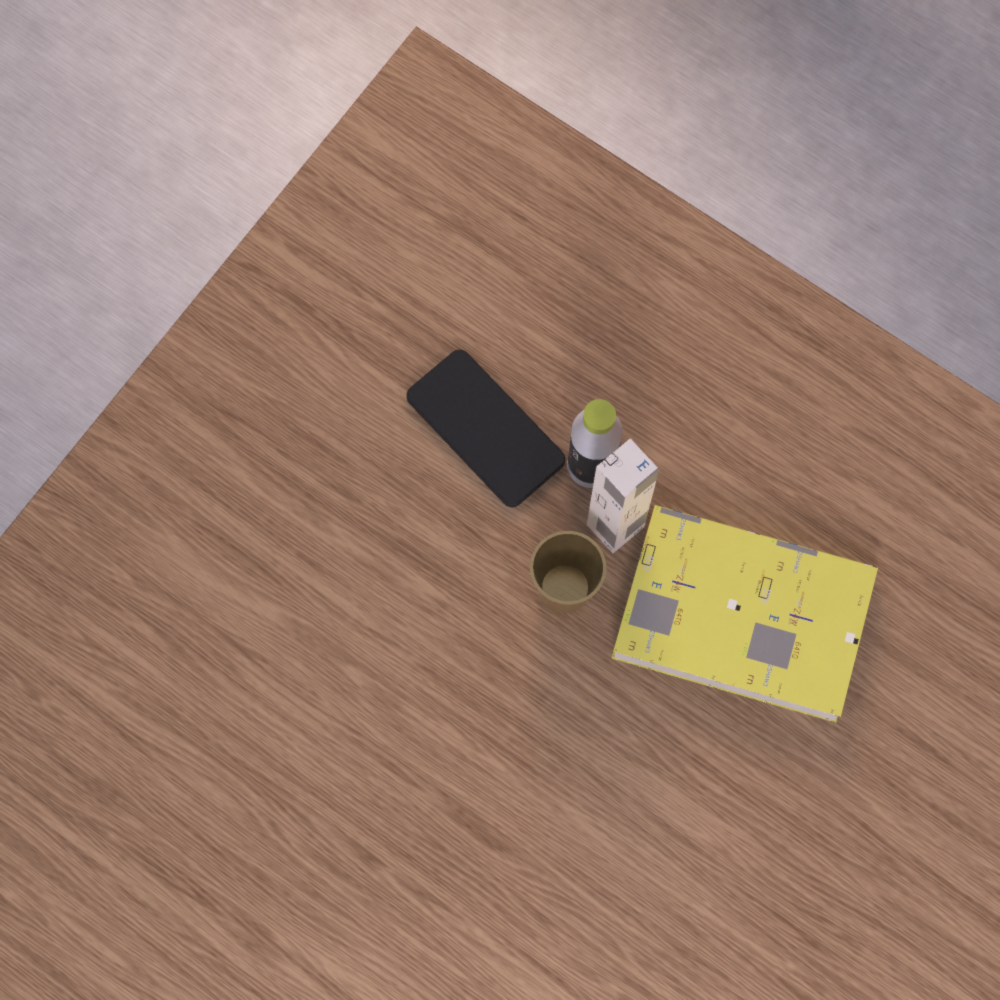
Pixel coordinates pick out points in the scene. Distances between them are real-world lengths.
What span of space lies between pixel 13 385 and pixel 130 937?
1248mm

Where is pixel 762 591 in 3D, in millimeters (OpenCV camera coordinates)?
(249, 87, 2151)

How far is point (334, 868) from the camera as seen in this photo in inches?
82.57

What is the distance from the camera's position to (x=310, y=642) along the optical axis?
7.087ft

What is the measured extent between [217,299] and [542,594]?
46.2 cm

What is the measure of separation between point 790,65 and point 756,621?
139.0 centimetres

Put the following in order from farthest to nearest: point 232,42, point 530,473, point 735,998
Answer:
point 232,42
point 530,473
point 735,998

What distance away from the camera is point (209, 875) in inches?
82.44

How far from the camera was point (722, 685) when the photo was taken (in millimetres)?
2141

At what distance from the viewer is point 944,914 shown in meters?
2.09

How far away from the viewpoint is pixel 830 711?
2.12 meters

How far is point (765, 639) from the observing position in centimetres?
213.8

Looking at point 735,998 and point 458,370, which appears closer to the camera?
point 735,998

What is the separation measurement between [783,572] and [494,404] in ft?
1.07

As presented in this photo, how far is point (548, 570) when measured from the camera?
7.141ft

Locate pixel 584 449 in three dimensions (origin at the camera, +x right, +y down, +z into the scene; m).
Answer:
(0.079, -0.047, 2.109)

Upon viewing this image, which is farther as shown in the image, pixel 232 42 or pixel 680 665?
pixel 232 42
